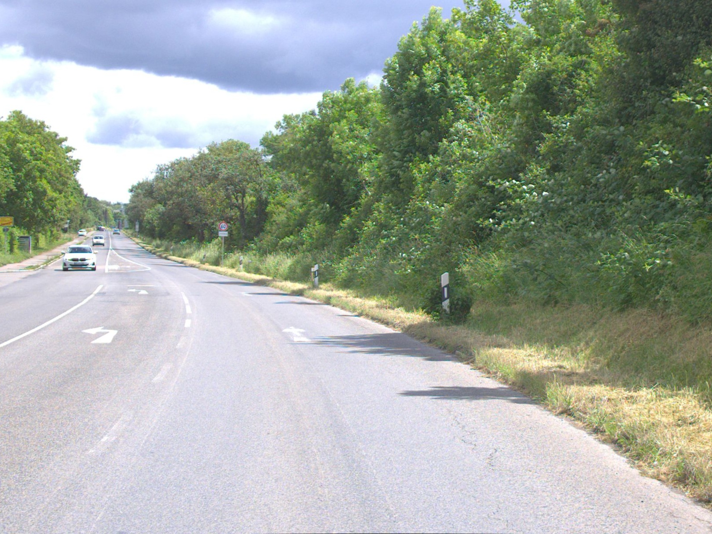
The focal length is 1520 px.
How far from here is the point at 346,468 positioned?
10.3 m

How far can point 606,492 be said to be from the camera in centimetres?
930

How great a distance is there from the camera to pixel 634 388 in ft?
46.0

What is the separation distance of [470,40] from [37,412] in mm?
31753

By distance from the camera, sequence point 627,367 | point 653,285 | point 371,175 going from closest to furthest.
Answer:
1. point 627,367
2. point 653,285
3. point 371,175

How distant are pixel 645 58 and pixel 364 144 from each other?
40017 mm

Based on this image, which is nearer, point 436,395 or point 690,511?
point 690,511

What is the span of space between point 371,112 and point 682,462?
55221 millimetres

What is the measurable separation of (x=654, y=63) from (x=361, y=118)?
133 ft

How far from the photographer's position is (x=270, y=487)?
371 inches

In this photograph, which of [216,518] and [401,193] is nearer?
[216,518]

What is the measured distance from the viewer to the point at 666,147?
22576 millimetres

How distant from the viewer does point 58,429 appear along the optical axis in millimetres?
12339

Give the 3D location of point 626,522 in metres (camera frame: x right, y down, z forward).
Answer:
(1.48, 1.39, 8.33)

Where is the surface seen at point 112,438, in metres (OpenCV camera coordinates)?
(-1.88, 1.31, 11.80)

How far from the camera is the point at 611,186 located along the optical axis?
2588 cm

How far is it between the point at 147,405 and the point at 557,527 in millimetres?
6803

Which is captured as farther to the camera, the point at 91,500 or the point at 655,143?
the point at 655,143

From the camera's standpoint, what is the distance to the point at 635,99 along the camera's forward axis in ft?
81.4

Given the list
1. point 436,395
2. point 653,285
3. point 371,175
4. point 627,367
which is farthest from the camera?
point 371,175

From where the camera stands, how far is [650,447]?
11008 millimetres

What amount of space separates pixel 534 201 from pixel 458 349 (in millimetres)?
6898

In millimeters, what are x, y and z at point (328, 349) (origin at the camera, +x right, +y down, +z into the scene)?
(-411, 1196, 22438)
